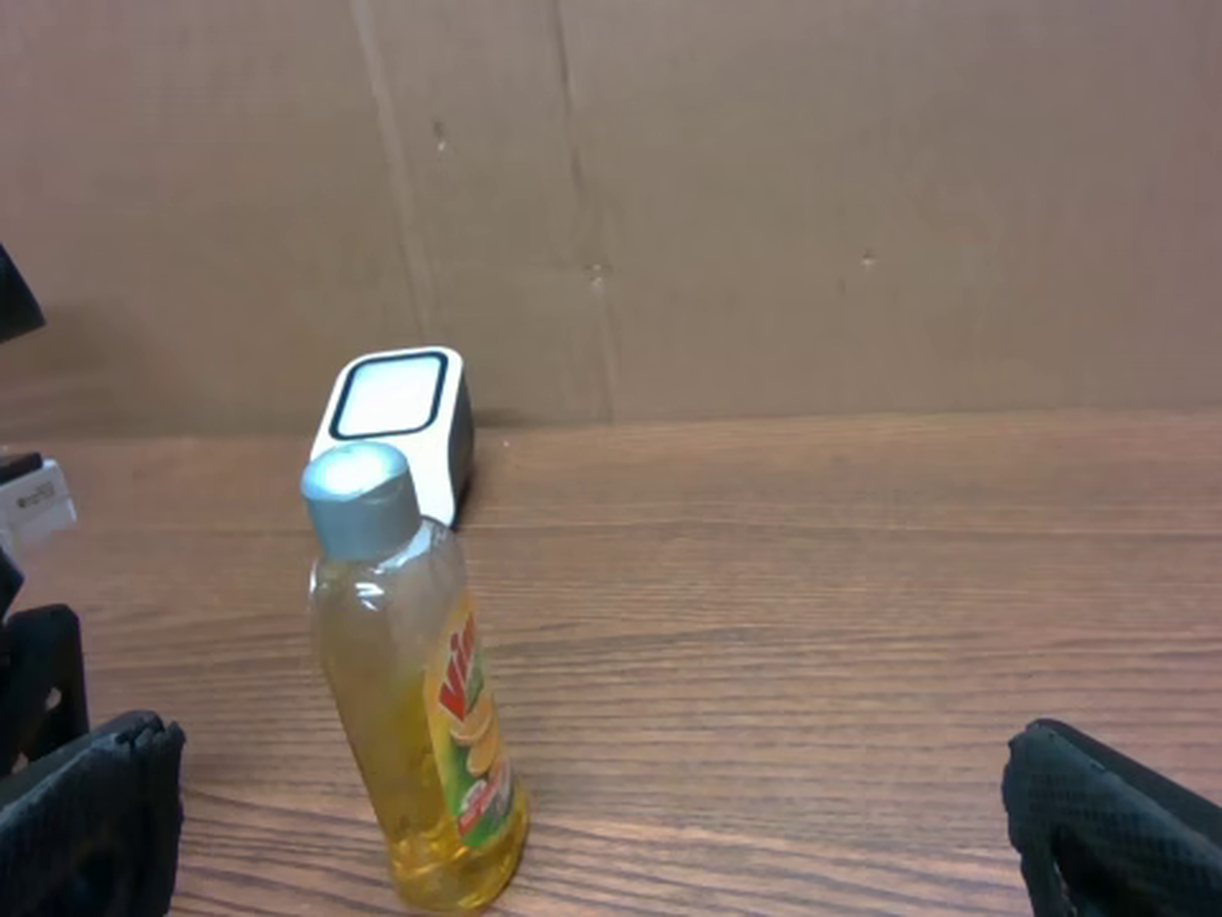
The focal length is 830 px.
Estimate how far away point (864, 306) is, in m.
0.578
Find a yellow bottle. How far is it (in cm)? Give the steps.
Location: (393, 607)
Edge pixels: (335, 697), (482, 657)
Span in the image = √((482 - 335)² + (697 - 657)²) = 152 px
True span ≈ 4.5 cm
Distance = focal length × true span / span in the image = 830 × 4.5 / 152 = 24.6 cm
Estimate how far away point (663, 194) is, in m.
0.575
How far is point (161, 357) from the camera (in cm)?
73.2
